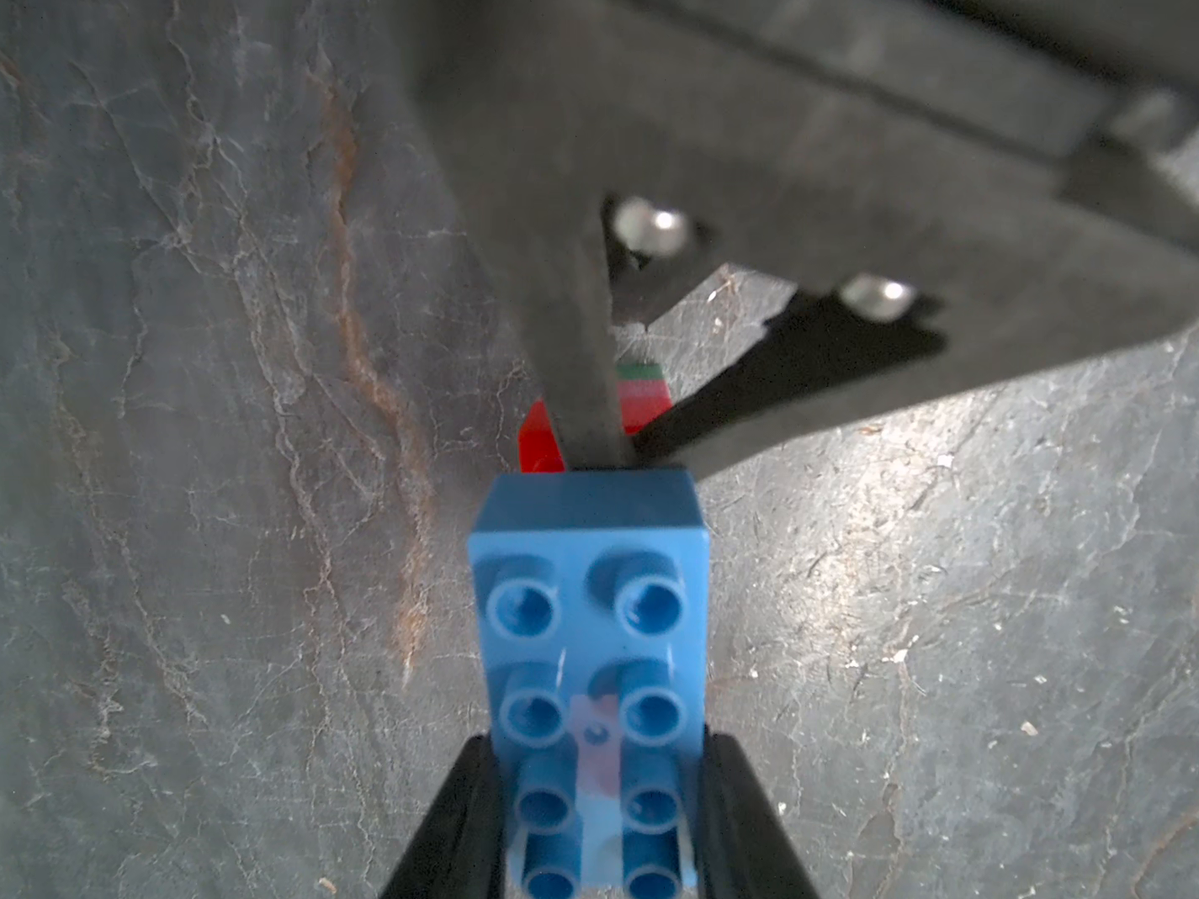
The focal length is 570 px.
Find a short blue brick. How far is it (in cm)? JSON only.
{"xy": [591, 546], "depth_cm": 7.4}
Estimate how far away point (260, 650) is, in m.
0.20
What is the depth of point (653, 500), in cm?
8.1
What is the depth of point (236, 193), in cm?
15.5
